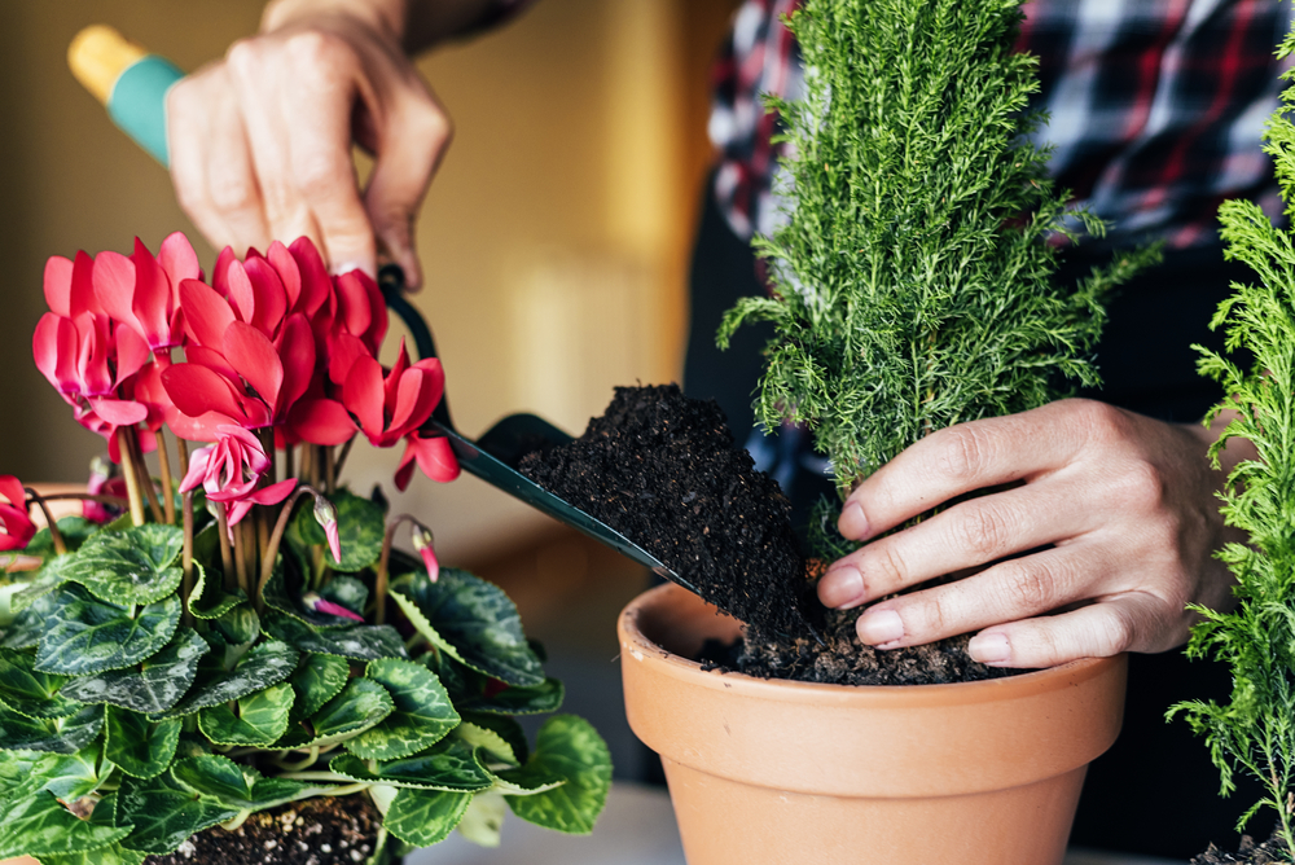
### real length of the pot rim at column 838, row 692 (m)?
About 0.165 metres, I think.

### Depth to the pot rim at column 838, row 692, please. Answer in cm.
I'd say 40.6 centimetres.

